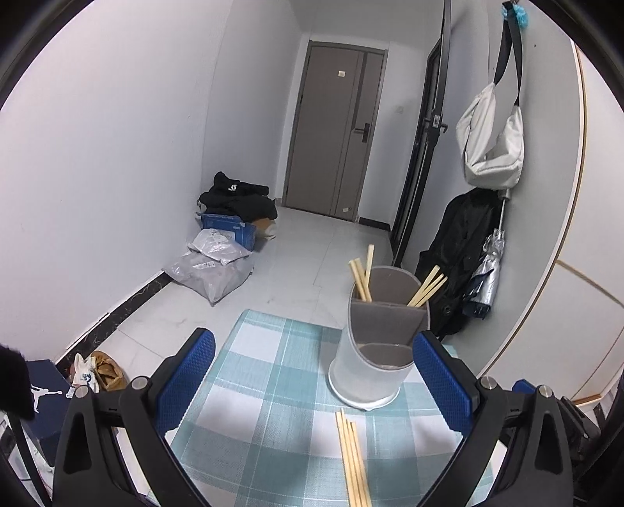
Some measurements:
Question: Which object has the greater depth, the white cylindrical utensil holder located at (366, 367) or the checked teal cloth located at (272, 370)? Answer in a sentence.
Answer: The checked teal cloth sits farther back.

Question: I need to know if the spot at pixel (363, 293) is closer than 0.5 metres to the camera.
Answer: Yep.

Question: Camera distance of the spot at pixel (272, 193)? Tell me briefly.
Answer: Estimated at 2.539 metres.

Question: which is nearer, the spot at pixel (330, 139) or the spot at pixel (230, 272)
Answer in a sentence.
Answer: It's the spot at pixel (230, 272).

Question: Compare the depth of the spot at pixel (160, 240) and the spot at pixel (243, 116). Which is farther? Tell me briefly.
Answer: Probably the spot at pixel (243, 116).

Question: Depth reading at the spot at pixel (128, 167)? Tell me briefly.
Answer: Looks like 0.683 metres.

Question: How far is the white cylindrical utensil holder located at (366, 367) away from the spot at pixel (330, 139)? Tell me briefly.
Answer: Looks like 2.515 metres.

